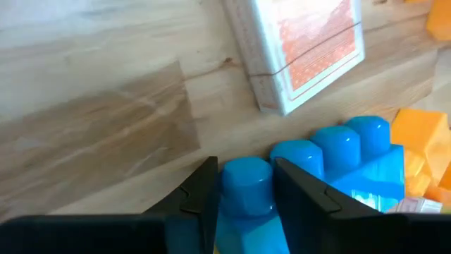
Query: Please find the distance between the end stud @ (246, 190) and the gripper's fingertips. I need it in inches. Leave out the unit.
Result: 0.7
